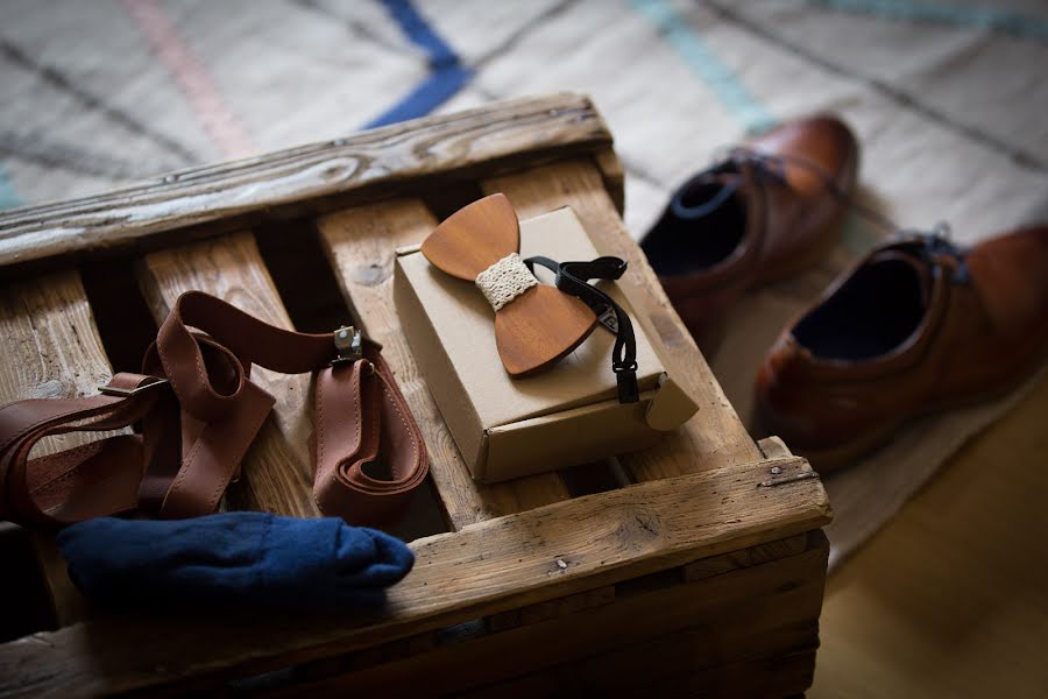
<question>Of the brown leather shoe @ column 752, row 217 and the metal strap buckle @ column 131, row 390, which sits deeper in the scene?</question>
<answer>It would be the brown leather shoe.</answer>
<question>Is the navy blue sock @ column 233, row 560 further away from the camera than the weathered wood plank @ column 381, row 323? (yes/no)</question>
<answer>No</answer>
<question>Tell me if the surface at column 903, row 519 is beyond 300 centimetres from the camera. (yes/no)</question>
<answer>No</answer>
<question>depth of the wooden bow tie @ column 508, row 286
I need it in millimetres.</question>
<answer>The wooden bow tie @ column 508, row 286 sits about 922 millimetres away.</answer>
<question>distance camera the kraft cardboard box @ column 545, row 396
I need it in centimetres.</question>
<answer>Depth: 89.3 centimetres.</answer>
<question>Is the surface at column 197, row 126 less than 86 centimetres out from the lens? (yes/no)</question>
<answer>No</answer>
